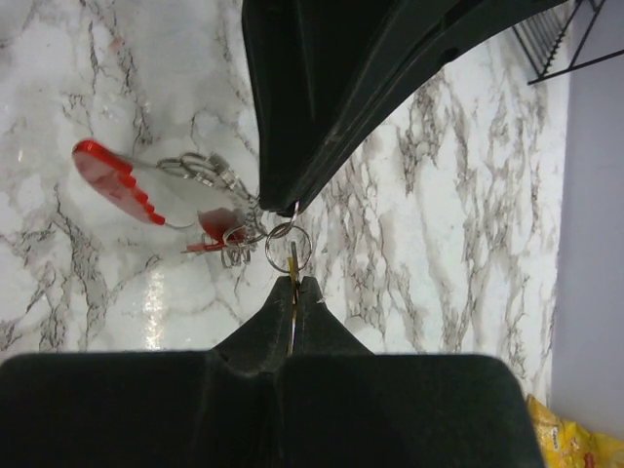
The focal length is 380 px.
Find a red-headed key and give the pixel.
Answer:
(219, 224)

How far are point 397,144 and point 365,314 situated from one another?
18.0 centimetres

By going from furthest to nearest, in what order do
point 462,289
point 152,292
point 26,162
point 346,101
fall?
point 462,289 → point 152,292 → point 26,162 → point 346,101

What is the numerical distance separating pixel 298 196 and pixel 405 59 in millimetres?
58

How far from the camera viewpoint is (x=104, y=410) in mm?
31

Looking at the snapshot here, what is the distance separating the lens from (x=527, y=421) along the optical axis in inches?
1.22

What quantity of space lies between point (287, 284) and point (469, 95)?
424 mm

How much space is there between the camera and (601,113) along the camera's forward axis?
21.72 inches

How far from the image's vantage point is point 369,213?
38.8cm

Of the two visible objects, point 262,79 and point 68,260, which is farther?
point 68,260

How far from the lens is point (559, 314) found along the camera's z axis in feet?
1.932

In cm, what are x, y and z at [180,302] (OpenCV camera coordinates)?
(-10.4, 5.2, 29.6)

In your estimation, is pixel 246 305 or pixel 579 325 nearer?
pixel 246 305

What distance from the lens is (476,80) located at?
1.529 feet

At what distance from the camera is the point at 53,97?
0.248m

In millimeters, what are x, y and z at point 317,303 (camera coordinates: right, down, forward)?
(1, 20, 115)

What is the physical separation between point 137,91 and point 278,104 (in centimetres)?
18.5

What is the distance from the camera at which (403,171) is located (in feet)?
1.342
